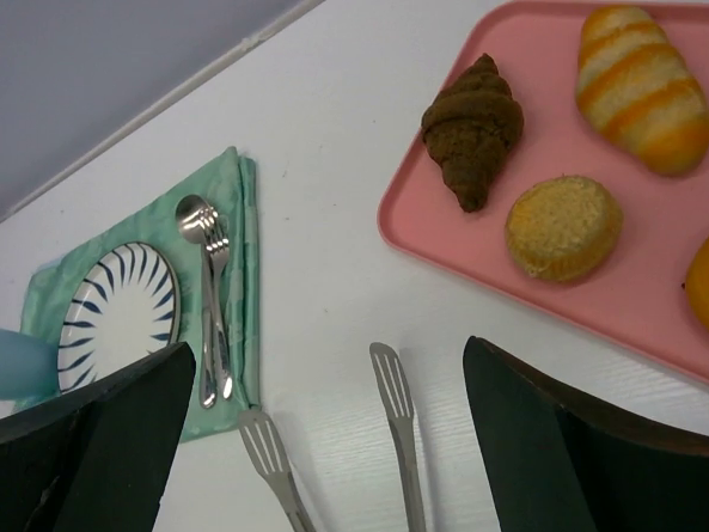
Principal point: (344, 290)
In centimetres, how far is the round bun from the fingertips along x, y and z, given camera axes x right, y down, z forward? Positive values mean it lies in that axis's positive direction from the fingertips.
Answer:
[13.3, -5.7, 12.2]
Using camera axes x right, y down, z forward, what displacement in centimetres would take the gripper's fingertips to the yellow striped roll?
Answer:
[17.9, -13.7, 12.1]
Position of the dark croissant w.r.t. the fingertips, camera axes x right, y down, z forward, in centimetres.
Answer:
[9.1, -12.5, 16.5]
